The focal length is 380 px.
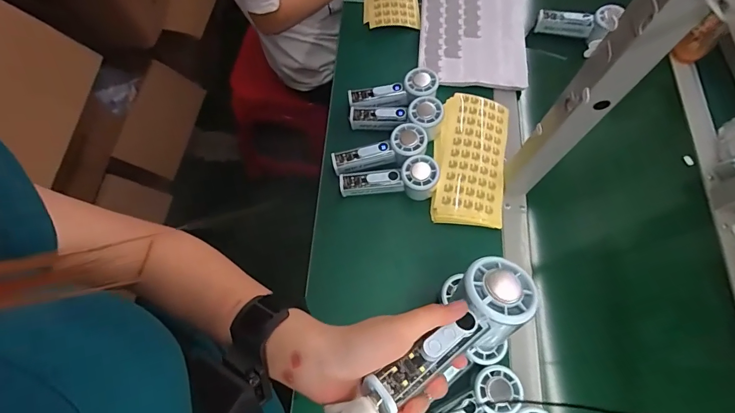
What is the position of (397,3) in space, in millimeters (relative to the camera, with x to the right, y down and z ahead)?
(61, -411, 771)

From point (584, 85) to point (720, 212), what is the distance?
436mm

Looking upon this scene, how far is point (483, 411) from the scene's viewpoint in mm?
470

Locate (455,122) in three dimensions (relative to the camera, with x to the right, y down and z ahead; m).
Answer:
(0.152, -0.145, 0.655)

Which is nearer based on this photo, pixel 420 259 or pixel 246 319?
pixel 246 319

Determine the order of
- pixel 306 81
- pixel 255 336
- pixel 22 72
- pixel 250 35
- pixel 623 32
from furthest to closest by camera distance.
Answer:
1. pixel 250 35
2. pixel 306 81
3. pixel 22 72
4. pixel 623 32
5. pixel 255 336

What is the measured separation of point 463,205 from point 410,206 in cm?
8.3

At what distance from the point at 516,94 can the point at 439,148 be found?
206mm

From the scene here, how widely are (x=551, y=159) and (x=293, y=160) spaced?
1057mm

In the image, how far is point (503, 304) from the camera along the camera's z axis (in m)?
0.29

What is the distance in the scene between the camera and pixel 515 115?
2.359 feet

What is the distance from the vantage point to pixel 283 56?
0.86 m

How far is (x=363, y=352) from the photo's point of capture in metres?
0.25

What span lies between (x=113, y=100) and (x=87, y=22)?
1.000ft

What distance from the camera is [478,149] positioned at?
63.2 centimetres

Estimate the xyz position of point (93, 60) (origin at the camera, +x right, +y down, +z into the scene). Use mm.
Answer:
(-562, -300, 781)

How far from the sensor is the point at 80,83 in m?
0.76

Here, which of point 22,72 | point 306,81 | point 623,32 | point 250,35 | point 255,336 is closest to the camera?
point 255,336

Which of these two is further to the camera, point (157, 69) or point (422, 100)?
point (157, 69)

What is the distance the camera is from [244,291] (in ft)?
0.96

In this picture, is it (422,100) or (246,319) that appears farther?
(422,100)

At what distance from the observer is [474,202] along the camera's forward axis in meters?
0.60

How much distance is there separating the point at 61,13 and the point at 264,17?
63.1cm
